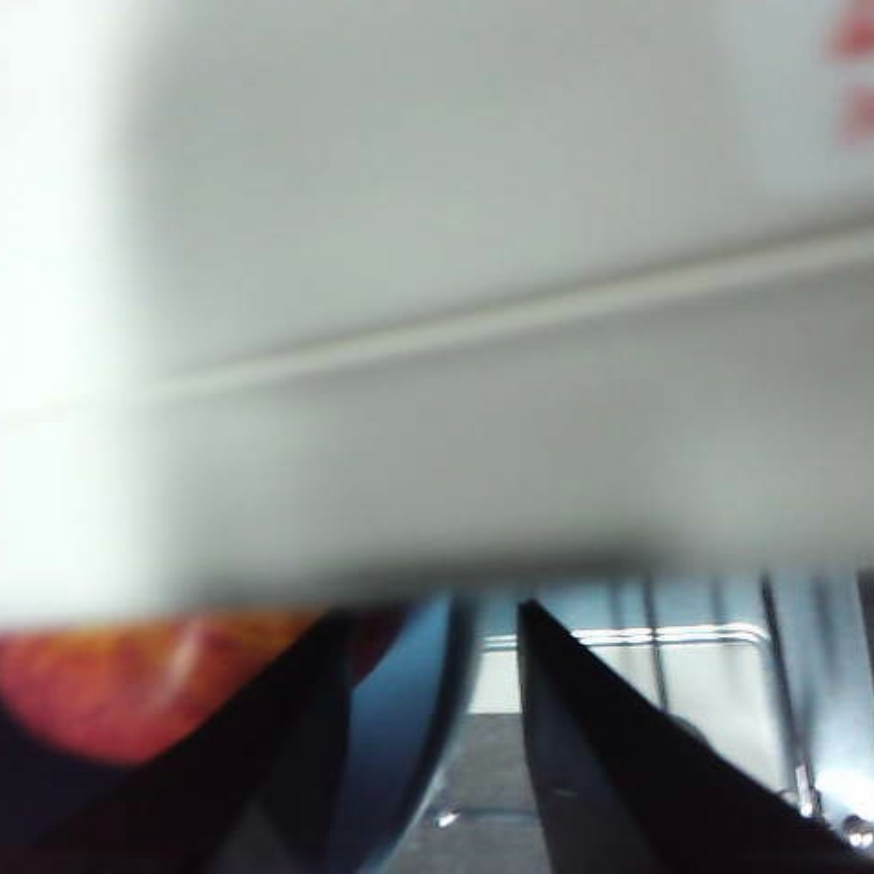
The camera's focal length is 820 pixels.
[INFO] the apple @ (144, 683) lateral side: left
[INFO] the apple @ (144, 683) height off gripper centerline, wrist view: down 12 mm
